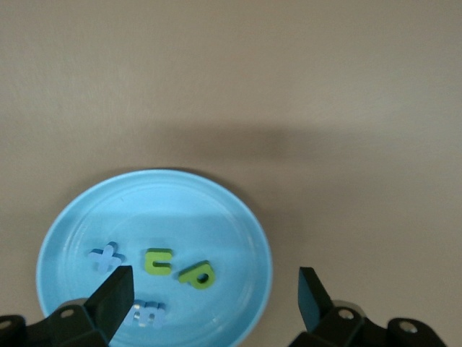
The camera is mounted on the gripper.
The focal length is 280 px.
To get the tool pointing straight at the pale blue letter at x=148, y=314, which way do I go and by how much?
7.1 centimetres to the left and 7.9 centimetres down

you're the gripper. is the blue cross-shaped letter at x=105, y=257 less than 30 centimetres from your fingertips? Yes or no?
yes

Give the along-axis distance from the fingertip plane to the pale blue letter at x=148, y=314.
9.5 centimetres

